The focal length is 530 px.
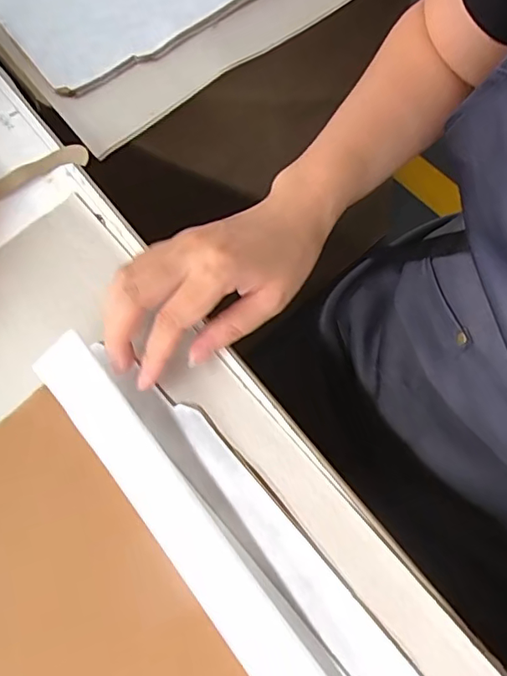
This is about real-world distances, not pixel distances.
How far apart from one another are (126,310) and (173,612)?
18.1 cm

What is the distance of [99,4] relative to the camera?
1.575ft

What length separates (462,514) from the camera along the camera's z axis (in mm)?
446

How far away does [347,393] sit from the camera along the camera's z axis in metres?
0.500

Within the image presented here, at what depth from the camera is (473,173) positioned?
0.951 ft

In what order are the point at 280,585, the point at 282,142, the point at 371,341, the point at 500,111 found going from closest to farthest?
1. the point at 500,111
2. the point at 280,585
3. the point at 371,341
4. the point at 282,142

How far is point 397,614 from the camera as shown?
0.274m

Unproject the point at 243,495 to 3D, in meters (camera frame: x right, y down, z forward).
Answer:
(-0.003, 0.089, 0.308)

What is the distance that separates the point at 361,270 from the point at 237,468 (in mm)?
263

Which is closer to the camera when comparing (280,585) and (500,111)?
(500,111)

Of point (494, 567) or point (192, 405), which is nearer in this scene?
point (192, 405)

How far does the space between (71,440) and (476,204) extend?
0.285 metres

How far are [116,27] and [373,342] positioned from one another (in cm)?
35.5

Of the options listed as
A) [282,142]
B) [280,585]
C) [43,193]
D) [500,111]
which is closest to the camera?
[500,111]

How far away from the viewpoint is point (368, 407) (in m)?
0.495

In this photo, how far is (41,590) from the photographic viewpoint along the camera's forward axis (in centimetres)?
32.9

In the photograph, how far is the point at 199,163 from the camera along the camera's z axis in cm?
61.8

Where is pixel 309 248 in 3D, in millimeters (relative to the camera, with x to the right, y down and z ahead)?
(39, -58, 334)

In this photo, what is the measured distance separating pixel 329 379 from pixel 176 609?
0.790 ft

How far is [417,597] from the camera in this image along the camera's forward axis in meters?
0.273

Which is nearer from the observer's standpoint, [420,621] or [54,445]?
[420,621]

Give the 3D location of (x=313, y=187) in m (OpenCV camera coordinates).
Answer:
(0.042, -0.102, 0.347)
